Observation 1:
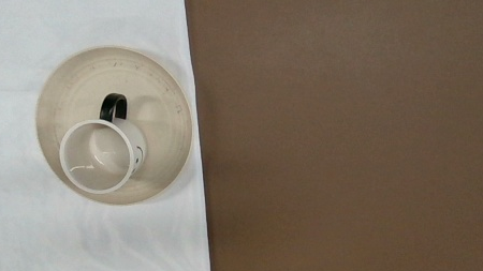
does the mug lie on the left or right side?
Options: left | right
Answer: left
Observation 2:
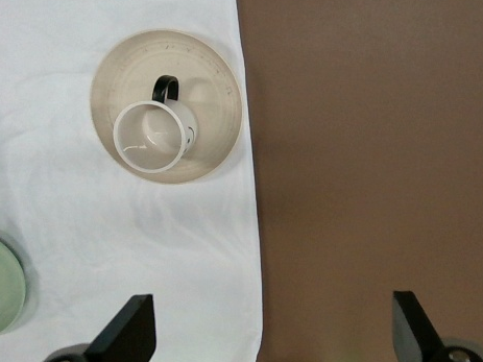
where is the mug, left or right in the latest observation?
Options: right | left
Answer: left
